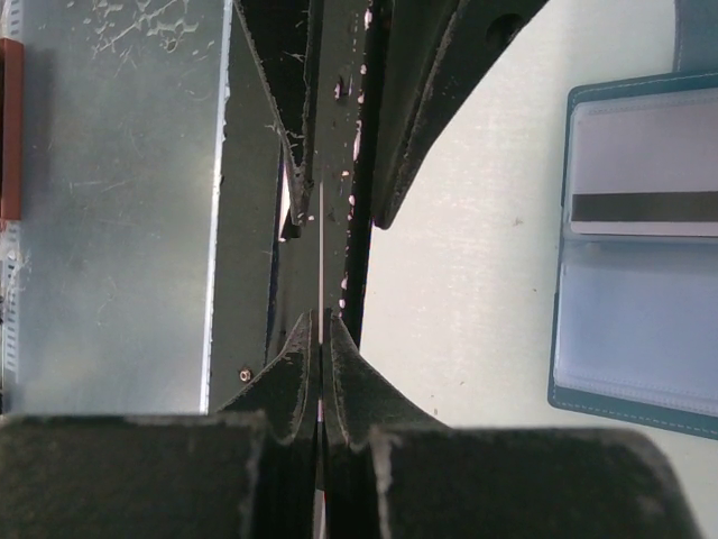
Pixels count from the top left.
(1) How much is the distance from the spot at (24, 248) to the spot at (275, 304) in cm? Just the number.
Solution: 38.9
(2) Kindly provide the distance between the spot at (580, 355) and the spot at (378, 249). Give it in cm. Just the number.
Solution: 12.7
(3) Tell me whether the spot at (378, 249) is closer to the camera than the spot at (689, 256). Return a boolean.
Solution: False
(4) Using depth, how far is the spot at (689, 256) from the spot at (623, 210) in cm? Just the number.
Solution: 3.2
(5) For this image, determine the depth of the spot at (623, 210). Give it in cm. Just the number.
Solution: 22.5
